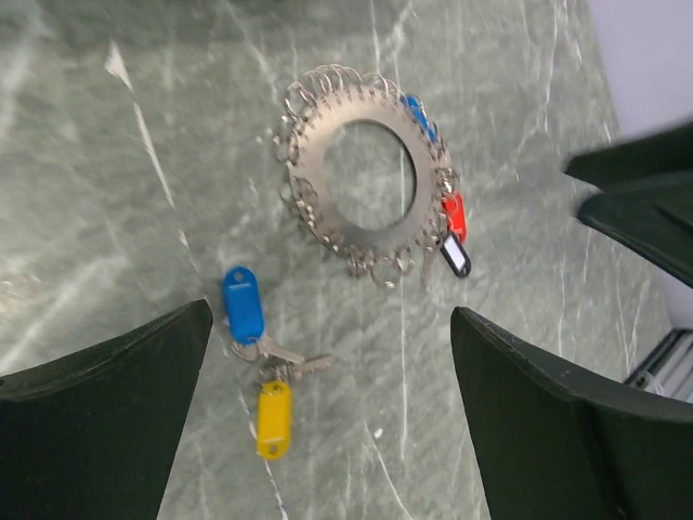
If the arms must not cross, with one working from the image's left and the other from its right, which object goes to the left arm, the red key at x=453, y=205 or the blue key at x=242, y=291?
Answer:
The blue key.
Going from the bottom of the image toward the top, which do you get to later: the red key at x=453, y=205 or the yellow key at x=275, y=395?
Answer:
The red key.
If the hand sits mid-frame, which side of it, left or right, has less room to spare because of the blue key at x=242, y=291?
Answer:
Left.
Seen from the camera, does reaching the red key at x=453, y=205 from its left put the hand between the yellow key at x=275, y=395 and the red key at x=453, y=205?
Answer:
Yes.
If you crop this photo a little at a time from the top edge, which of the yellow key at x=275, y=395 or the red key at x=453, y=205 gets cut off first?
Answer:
The red key.
